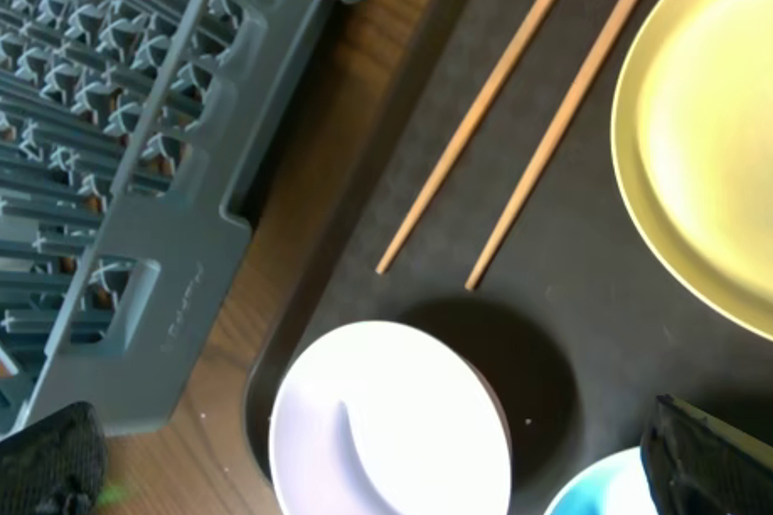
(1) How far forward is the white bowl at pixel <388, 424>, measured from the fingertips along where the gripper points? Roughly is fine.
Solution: 15 cm
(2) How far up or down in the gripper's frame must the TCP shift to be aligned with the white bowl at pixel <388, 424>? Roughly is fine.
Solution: Down: 13 cm
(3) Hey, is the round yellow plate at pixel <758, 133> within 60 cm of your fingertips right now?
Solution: Yes
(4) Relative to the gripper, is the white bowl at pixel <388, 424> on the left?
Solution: No
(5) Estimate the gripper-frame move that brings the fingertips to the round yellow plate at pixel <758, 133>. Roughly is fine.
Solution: Right: 16 cm, up: 2 cm and forward: 15 cm
